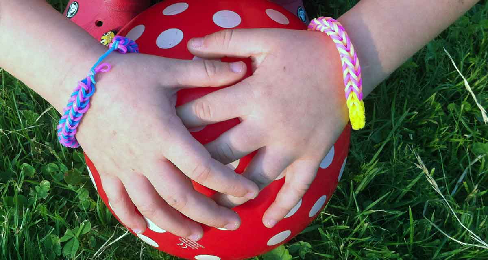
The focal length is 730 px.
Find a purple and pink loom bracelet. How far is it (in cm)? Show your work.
Position in the image: (87, 94)
Opposite edges: (59, 141), (123, 37)
Apparent size = √((123 - 59)² + (141 - 37)²) = 122 px
Real size ≈ 5.5 cm
Depth = focal length × real size / apparent size = 730 × 5.5 / 122 = 32.9 cm
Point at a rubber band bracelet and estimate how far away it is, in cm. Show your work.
Position in the image: (346, 67)
Opposite edges: (329, 17), (364, 126)
Apparent size = √((364 - 329)² + (126 - 17)²) = 114 px
Real size ≈ 5.4 cm
Depth = focal length × real size / apparent size = 730 × 5.4 / 114 = 34.6 cm
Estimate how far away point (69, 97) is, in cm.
33.2
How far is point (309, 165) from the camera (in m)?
0.350
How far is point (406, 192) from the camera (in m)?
0.454
